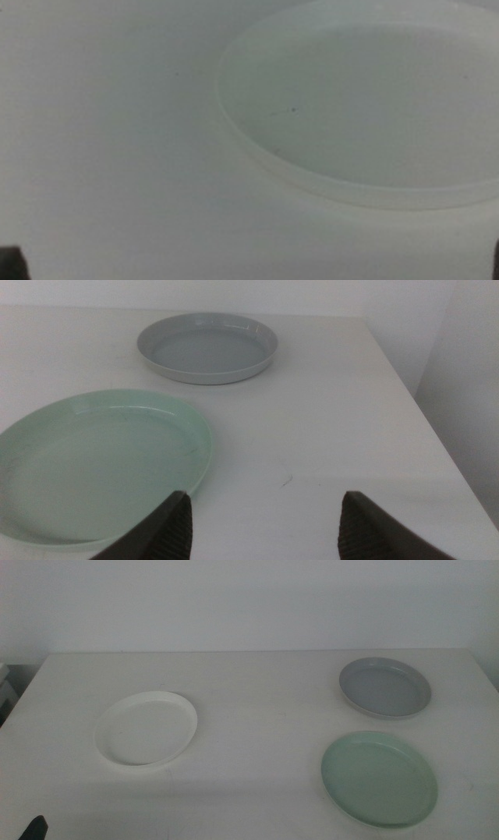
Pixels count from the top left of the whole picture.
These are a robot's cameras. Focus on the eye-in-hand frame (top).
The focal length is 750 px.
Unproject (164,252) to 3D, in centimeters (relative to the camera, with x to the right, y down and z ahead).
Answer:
(-3.6, 4.8, 32.3)

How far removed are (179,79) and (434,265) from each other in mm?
193

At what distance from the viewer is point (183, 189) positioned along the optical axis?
35.7cm

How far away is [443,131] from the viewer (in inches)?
15.04

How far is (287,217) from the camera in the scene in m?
0.34

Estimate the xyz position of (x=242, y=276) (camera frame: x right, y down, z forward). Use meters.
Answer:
(-0.003, 0.055, 0.310)

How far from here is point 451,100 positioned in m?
0.40

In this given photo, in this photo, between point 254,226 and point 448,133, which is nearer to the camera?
point 254,226

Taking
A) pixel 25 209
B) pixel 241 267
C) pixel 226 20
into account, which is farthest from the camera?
pixel 226 20

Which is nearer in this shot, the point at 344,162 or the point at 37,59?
the point at 344,162

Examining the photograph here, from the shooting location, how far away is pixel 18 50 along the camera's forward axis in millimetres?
474

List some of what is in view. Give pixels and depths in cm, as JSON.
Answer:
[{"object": "white bowl", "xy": [402, 98], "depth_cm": 40.6}]

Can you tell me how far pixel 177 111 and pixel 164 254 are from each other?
0.359ft

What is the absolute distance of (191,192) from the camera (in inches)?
13.99

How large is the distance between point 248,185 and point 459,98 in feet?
0.43

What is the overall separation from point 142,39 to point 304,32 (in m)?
0.10

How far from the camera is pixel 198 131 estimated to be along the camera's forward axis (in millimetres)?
396

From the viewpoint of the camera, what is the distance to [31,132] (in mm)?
401
